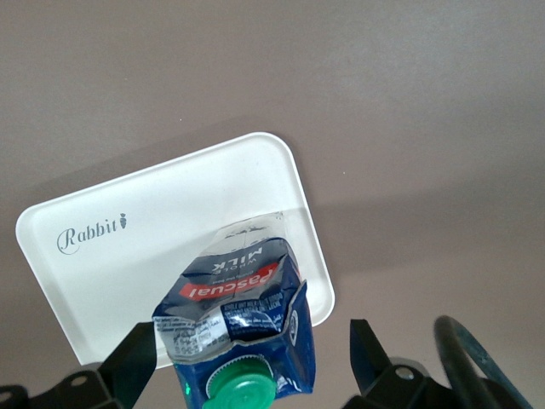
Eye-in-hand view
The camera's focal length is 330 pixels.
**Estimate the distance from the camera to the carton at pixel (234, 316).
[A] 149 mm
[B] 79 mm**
A

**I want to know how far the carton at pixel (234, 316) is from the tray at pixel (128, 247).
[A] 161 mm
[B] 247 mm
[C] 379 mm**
B

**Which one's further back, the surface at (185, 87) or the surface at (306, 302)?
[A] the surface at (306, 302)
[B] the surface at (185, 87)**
B

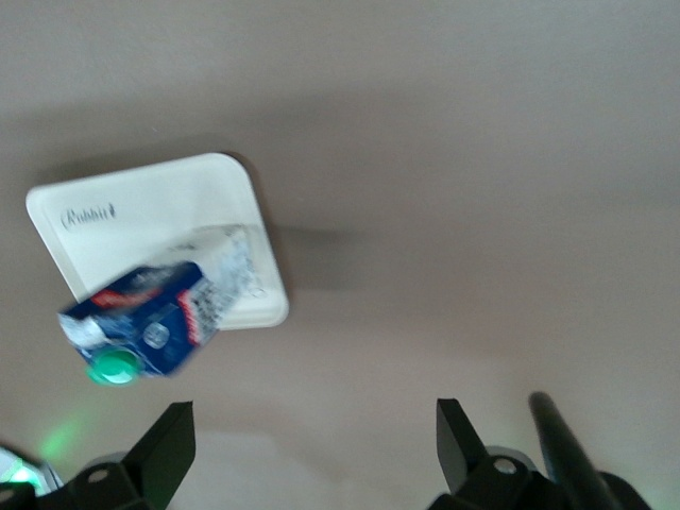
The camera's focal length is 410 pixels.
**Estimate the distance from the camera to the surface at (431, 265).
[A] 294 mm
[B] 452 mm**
B

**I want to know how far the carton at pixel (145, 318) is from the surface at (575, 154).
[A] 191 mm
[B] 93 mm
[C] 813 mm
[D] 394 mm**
D

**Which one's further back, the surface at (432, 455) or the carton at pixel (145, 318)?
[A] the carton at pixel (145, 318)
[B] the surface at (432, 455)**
B

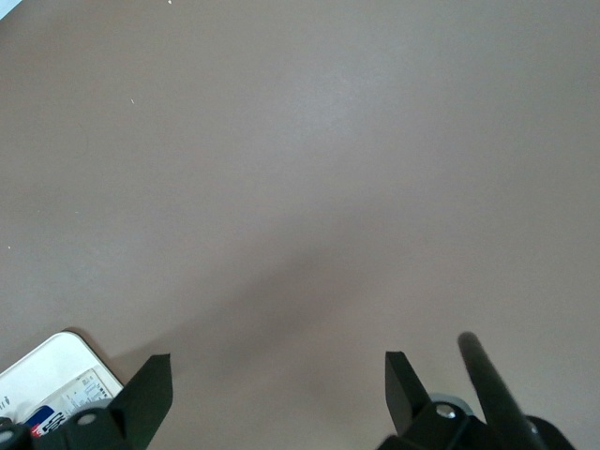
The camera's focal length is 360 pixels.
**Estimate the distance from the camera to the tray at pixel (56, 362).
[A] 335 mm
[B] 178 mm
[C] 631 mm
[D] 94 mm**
C

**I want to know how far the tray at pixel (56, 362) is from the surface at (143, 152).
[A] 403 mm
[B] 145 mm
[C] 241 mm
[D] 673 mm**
A

